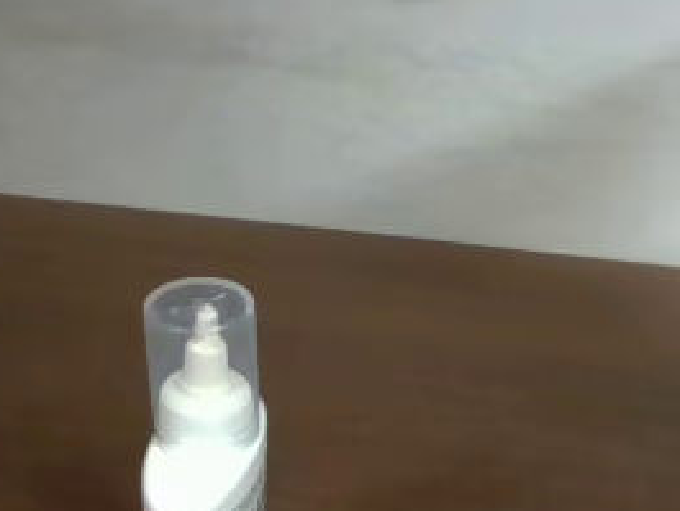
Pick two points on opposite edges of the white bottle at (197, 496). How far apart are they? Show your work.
Actual size: about 3.4 cm
Endpoints: (144, 496), (262, 497)
Size in pixels = sqrt((262 - 144)^2 + (497 - 496)^2) = 118 px
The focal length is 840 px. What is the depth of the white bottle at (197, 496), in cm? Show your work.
Distance = focal length * actual size / size in pixels = 840 * 3.4 / 118 = 24.2 cm
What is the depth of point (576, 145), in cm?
59.4
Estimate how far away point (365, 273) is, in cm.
57.1
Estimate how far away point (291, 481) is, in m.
0.377
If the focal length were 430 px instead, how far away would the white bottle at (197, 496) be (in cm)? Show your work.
Distance = focal length * actual size / size in pixels = 430 * 3.4 / 118 = 12.4 cm
